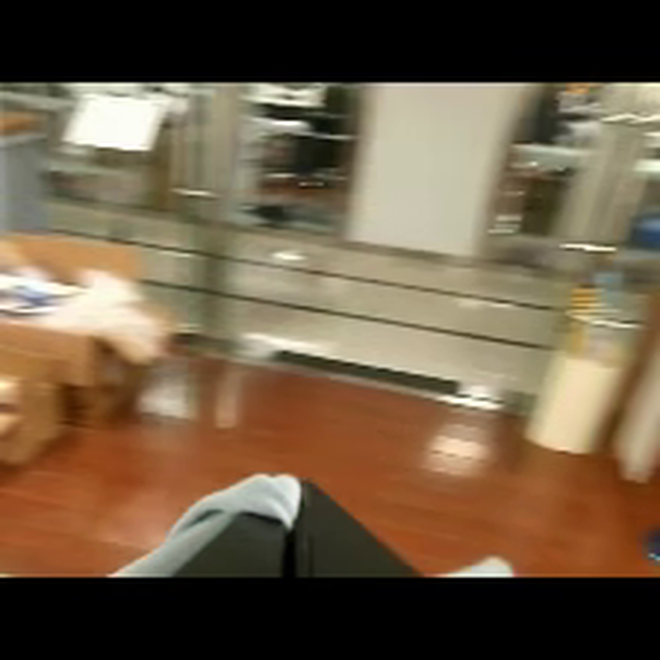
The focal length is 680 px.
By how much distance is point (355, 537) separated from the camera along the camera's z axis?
0.500 ft
